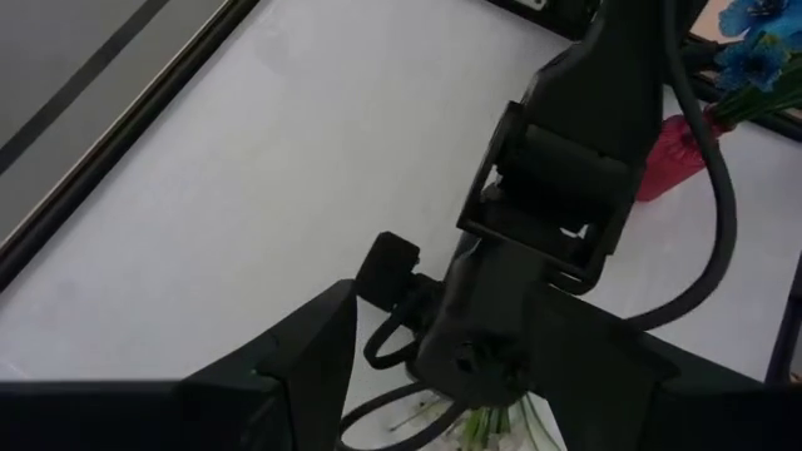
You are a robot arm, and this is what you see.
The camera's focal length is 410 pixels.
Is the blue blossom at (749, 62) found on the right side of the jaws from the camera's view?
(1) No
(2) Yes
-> (2) Yes
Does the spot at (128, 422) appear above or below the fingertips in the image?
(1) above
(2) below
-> (2) below
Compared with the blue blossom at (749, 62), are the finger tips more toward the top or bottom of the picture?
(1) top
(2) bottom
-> (2) bottom
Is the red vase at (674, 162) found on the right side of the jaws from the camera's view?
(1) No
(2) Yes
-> (2) Yes
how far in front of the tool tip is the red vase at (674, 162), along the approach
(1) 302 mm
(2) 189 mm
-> (1) 302 mm
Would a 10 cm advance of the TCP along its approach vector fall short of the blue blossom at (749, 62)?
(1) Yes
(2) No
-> (1) Yes
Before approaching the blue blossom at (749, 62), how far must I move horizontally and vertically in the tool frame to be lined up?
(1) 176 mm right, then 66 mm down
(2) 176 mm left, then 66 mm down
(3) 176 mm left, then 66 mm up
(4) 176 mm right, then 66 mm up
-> (4) 176 mm right, then 66 mm up
